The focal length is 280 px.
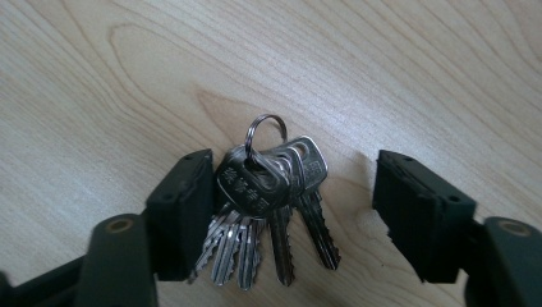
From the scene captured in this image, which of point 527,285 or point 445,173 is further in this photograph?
point 445,173

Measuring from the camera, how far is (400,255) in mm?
110

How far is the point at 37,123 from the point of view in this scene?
4.17 inches

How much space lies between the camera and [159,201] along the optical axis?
6.3 centimetres

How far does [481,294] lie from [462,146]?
0.227 ft

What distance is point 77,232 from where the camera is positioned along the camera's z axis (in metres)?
0.11

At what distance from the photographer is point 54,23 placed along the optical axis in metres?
0.11

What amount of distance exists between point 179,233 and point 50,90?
3.45 inches

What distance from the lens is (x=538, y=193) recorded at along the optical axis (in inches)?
4.45

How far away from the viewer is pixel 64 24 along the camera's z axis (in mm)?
107

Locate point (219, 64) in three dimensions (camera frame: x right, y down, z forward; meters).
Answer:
(-0.020, -0.035, 0.109)

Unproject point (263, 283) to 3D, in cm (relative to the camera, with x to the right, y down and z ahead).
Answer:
(-0.3, 5.1, 10.8)

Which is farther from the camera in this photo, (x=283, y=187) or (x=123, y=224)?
(x=283, y=187)

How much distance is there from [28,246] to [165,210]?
0.08 metres

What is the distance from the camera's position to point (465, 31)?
0.370ft

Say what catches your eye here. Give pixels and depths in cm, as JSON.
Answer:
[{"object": "table", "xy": [129, 77], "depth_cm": 10.7}]

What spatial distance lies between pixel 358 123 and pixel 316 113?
0.057 ft
